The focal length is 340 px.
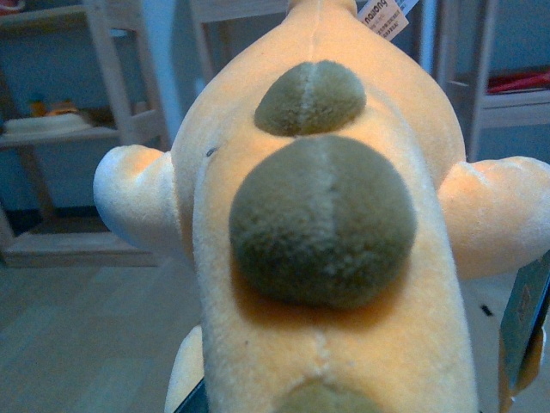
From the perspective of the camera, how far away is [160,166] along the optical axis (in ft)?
0.38

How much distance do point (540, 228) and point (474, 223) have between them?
0.76 inches

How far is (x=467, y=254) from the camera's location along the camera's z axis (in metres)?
0.10

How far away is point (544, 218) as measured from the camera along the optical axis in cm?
9.9

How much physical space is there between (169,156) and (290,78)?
6.5 cm

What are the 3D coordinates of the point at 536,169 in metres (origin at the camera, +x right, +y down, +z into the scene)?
(0.081, -0.013, 0.105)

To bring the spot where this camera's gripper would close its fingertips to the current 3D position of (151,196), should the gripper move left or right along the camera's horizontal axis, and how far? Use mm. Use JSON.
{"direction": "left", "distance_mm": 48}

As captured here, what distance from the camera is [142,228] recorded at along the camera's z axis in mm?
114

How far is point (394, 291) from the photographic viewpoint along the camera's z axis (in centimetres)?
5.3

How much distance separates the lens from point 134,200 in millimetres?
114

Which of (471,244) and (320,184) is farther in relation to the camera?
(471,244)

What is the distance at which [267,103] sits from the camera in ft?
0.21

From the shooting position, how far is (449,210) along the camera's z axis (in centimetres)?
10.1

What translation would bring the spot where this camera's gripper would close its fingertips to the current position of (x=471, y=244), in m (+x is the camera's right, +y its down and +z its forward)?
(0.051, -0.012, 0.001)

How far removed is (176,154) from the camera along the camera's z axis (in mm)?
110

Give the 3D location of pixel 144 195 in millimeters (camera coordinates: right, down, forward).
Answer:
(-43, -5, 113)

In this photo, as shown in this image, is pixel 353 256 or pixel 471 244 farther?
pixel 471 244

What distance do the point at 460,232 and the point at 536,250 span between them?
24 mm

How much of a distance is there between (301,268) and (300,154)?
0.057ft

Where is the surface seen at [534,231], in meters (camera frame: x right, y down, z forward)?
(0.076, 0.006, 0.099)

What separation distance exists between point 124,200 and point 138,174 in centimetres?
1.1

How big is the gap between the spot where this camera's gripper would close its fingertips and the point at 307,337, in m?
0.05

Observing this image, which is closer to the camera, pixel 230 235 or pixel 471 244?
pixel 230 235
